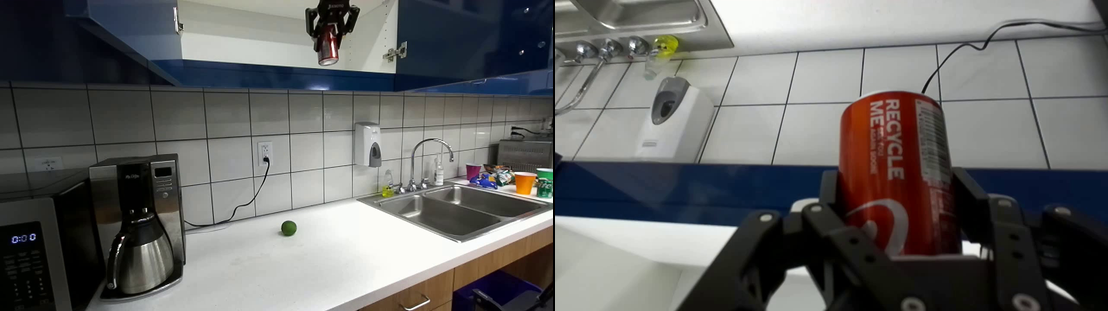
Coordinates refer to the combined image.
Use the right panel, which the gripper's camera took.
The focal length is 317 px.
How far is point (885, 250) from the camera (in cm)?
11.9
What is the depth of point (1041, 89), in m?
0.740
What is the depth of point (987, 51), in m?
0.835
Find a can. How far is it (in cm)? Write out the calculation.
Location: (892, 142)
Opposite edges: (840, 182), (951, 168)
Size in pixels = sqrt((951 - 840)^2 + (182 - 168)^2) = 112 px
Real size: about 5.1 cm
Distance from the camera = focal length * real size / size in pixels = 317 * 5.1 / 112 = 14.4 cm
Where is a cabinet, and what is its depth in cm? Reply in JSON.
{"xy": [684, 185], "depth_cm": 36.6}
